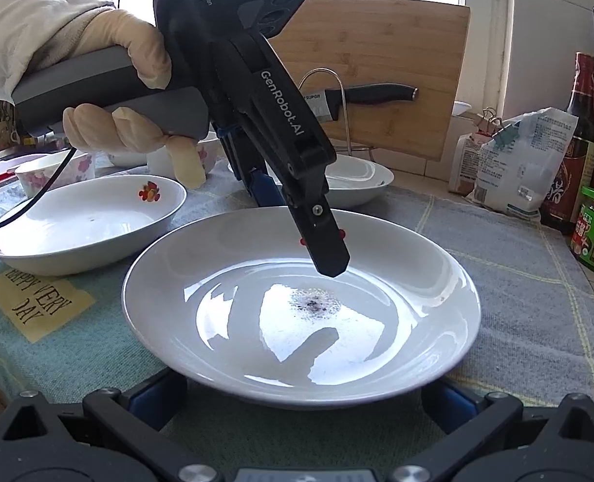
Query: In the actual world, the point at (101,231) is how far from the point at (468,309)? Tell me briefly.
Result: About 28.9 centimetres apart.
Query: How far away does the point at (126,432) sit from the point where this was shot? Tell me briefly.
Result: 6.3 centimetres from the camera.
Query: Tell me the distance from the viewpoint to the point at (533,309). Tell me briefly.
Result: Roughly 21.7 centimetres from the viewpoint.
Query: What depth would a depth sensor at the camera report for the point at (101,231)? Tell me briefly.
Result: Estimated at 28.8 centimetres.
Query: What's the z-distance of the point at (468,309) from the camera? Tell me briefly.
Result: About 14.5 centimetres from the camera.
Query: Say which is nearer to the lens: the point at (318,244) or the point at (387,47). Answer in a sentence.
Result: The point at (318,244) is closer to the camera.
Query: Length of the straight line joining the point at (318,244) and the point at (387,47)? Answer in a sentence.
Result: The distance is about 42.0 centimetres.
